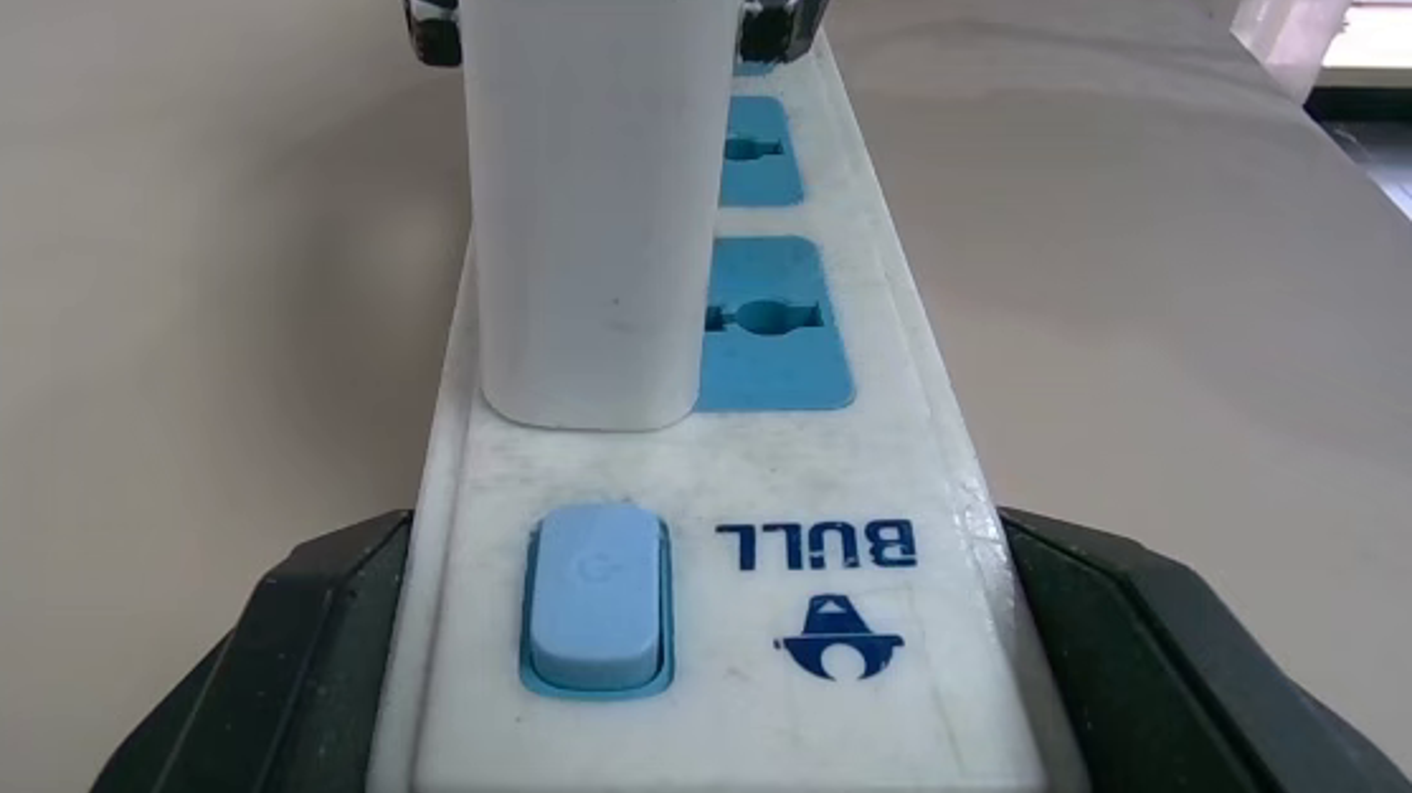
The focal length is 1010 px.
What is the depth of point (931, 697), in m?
0.081
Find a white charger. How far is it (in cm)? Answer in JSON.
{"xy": [589, 163], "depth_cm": 8.3}
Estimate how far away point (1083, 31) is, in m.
0.246
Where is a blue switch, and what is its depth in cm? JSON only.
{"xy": [594, 601], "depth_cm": 8.5}
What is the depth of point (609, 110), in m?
0.079
